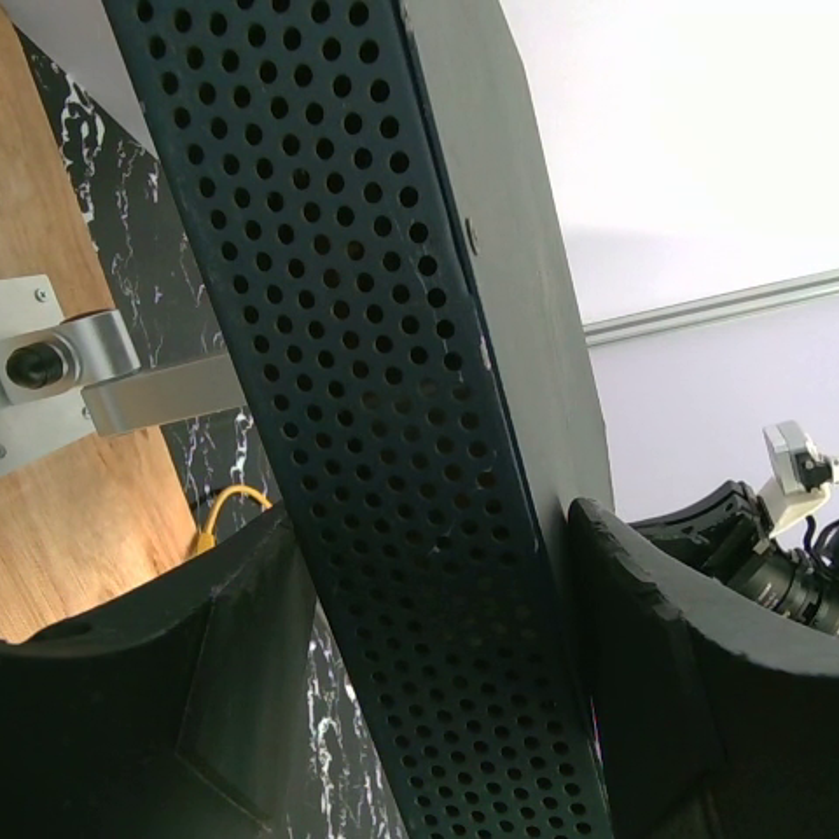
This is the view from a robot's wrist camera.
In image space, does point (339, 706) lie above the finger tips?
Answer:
No.
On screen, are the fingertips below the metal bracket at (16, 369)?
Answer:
Yes.
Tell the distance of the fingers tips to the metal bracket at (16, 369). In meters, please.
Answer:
0.294 m.
